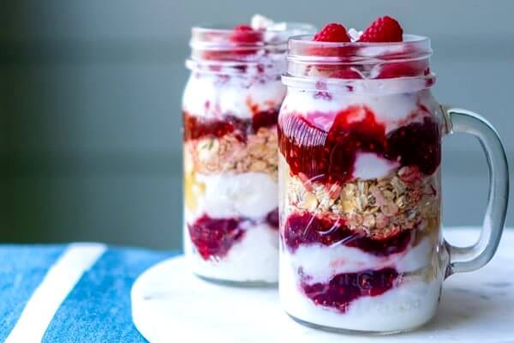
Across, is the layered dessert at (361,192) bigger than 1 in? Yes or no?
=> yes
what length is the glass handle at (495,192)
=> 2.8 in
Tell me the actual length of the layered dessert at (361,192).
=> 5.2 in
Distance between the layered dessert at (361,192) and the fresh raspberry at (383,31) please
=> 2.9 in
